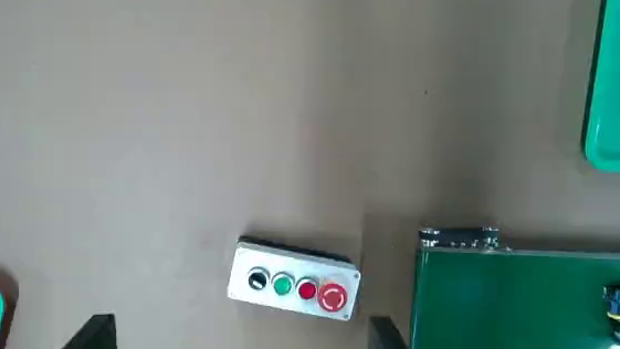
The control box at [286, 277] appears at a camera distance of 56.2 cm.
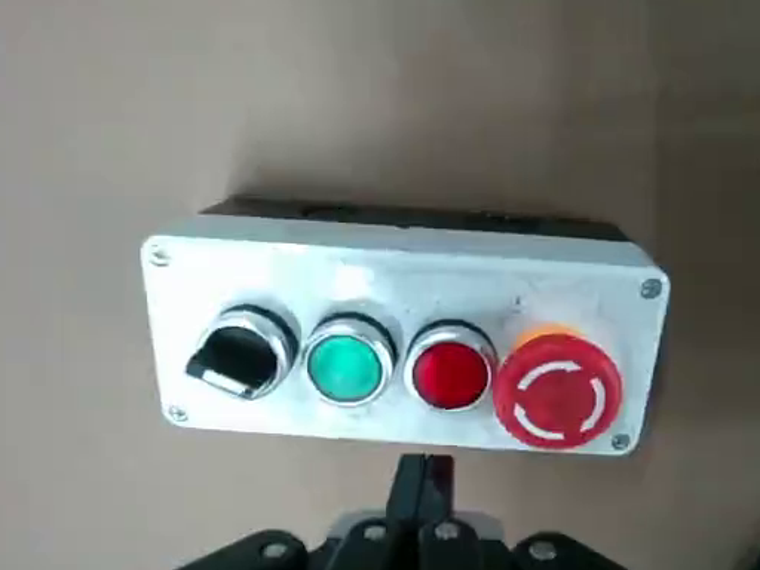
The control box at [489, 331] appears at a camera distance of 18.8 cm.
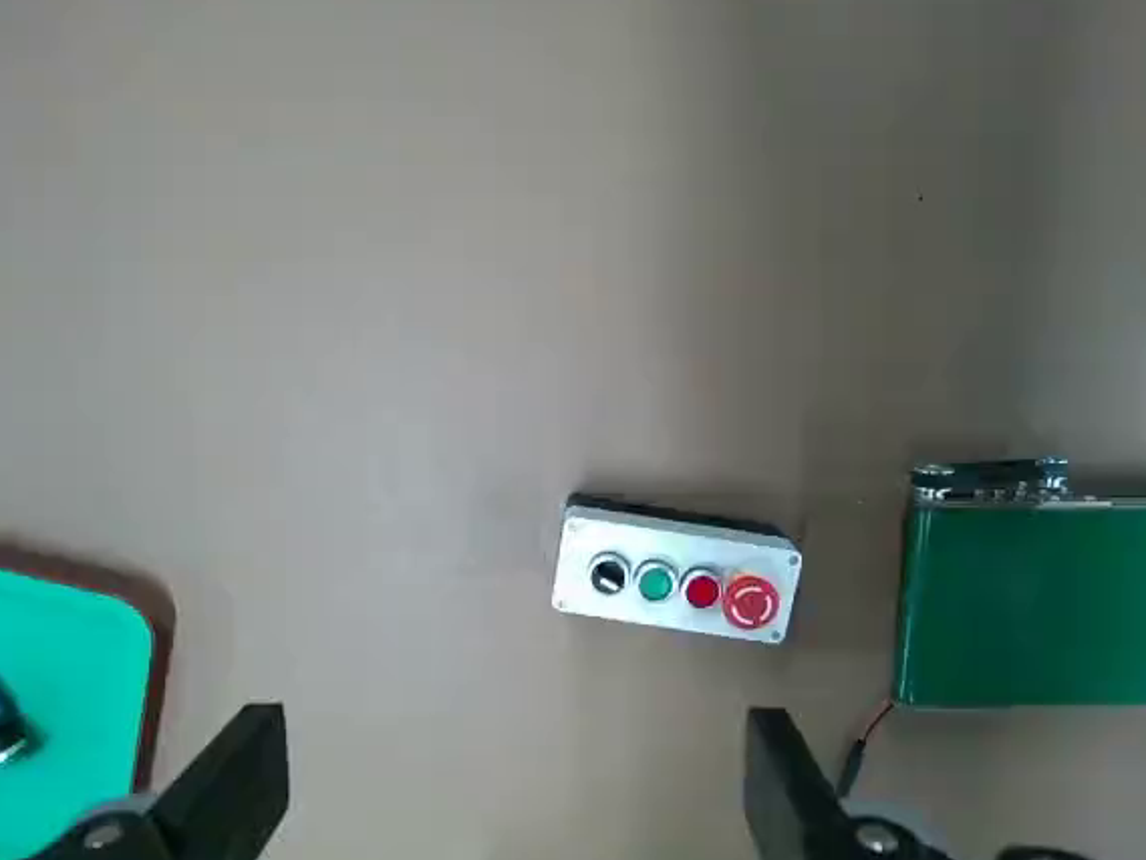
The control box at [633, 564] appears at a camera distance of 55.1 cm.
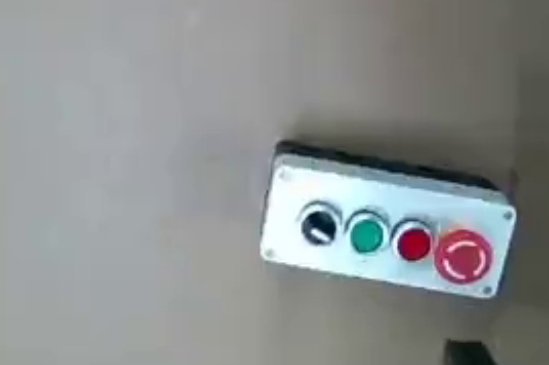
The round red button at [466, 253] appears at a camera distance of 53.5 cm.
